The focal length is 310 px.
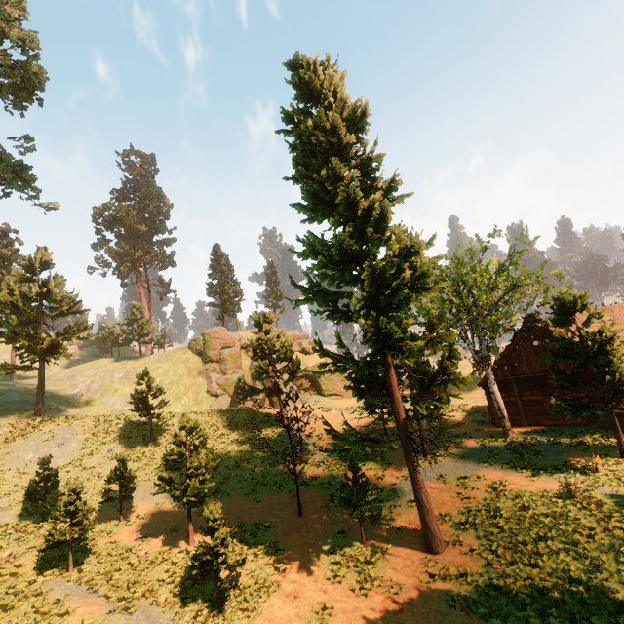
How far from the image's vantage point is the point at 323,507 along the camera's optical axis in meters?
18.2

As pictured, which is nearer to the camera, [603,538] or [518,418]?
[603,538]

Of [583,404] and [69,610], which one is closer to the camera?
[69,610]

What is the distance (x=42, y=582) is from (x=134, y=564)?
323cm

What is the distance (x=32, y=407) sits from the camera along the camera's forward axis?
1266 inches

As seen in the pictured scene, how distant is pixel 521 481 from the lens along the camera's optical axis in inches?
625

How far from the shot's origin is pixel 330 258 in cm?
1346

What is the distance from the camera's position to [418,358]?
14469mm

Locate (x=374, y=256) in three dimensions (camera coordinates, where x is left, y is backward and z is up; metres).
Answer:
(-2.74, -13.61, 2.40)

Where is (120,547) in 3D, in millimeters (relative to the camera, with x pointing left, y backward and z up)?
(9446, -15383, -11609)

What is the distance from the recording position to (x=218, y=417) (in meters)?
31.5

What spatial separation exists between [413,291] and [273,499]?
1587 cm

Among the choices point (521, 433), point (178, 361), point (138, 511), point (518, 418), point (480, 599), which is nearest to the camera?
point (480, 599)

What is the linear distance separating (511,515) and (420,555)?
446 centimetres

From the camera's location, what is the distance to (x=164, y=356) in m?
45.2

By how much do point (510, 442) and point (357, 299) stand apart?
54.7 feet

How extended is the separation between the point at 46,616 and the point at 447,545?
15.0 metres

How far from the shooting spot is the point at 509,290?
74.3ft

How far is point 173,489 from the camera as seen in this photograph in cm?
1577

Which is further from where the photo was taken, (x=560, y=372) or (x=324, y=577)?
(x=560, y=372)

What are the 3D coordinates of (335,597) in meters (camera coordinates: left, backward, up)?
(-0.90, -11.82, -10.80)

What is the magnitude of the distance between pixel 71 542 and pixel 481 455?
71.3 feet

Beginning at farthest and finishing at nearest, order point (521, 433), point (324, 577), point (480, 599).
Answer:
point (521, 433) → point (324, 577) → point (480, 599)
